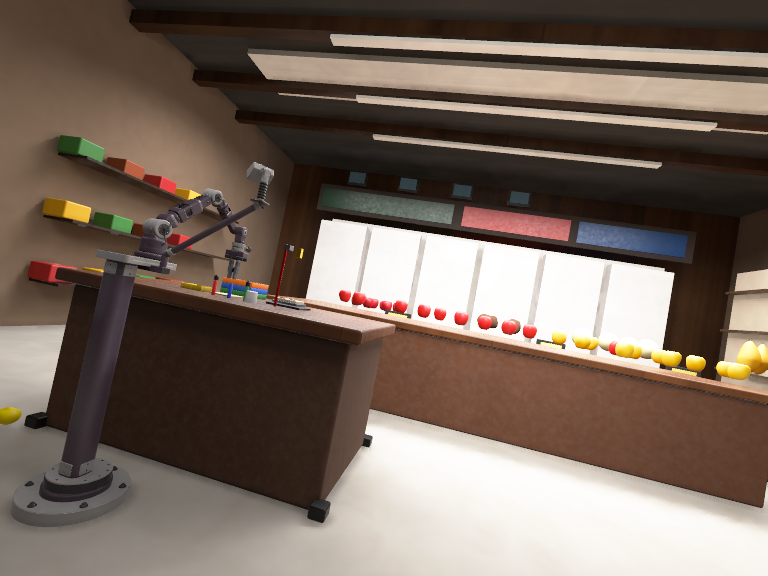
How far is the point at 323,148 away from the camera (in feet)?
25.280

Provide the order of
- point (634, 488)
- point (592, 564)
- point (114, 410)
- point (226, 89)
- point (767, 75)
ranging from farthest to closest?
point (226, 89), point (767, 75), point (634, 488), point (114, 410), point (592, 564)

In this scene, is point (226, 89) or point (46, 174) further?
point (226, 89)

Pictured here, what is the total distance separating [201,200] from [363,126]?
4971mm

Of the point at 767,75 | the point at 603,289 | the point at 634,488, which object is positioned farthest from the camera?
the point at 603,289

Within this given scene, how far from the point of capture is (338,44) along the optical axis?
3991 millimetres

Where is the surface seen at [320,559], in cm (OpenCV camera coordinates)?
(-23.8, 101.7, 133.9)

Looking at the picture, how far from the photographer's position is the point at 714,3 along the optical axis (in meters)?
3.024

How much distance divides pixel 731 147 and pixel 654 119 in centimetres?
171.8

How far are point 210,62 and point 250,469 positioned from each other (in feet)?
19.315

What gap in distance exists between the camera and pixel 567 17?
342.4 cm

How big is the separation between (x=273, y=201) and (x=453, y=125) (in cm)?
456.0

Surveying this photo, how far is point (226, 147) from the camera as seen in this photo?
6485 mm

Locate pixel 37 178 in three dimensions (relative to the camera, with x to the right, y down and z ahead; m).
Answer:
(-3.655, -1.155, 3.771)

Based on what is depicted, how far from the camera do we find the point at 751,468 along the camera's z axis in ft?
8.929

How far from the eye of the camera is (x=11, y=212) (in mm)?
3608

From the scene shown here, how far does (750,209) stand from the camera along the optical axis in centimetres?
670.8

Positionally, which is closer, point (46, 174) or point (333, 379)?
point (333, 379)

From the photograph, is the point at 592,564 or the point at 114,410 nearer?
the point at 592,564

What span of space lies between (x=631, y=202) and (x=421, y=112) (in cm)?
502.1

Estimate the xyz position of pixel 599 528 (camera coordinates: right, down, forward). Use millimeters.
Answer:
(1178, 1315, 1954)

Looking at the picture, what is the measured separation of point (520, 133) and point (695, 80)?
7.219 ft

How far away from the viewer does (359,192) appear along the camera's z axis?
24.805 ft
